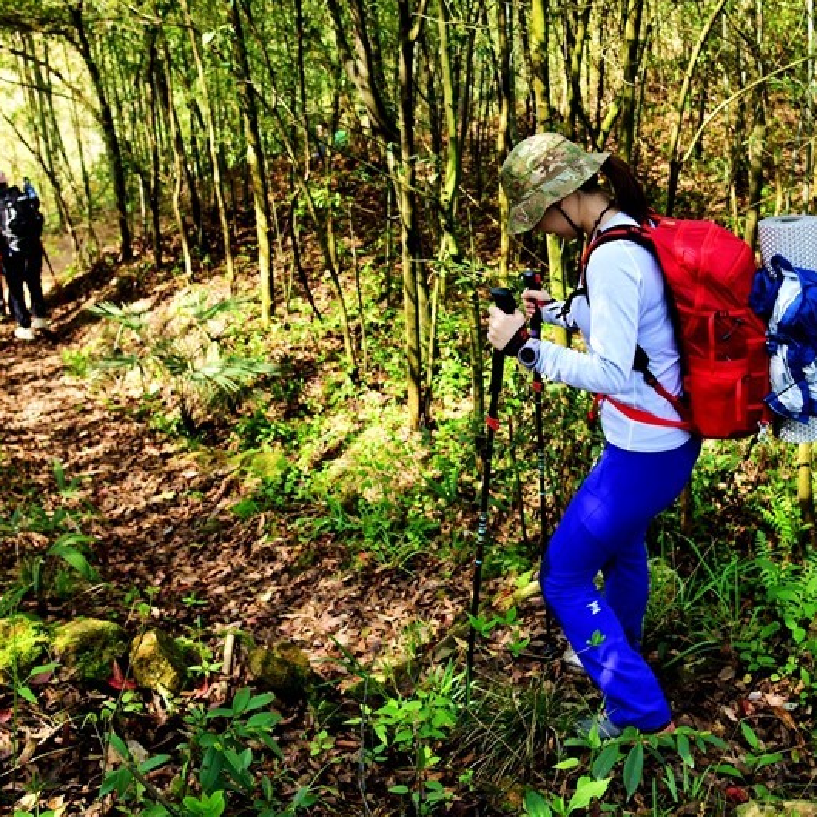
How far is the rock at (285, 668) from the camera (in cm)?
346.7
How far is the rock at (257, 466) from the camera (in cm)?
602.0
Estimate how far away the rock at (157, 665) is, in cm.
340.5
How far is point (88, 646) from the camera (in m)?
3.430
